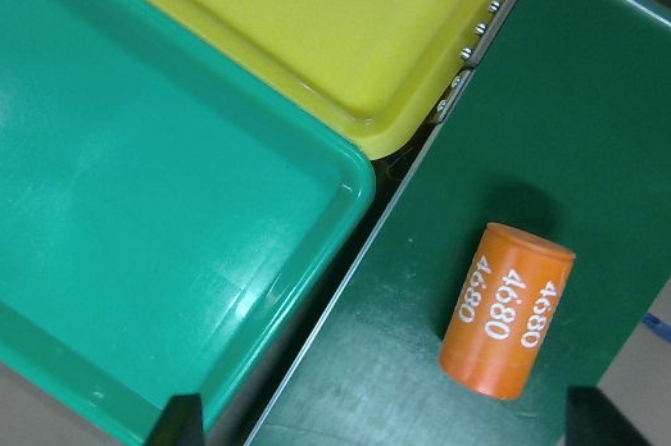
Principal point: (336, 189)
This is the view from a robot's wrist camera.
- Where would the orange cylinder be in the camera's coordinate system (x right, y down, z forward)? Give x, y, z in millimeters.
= [90, 39, 292]
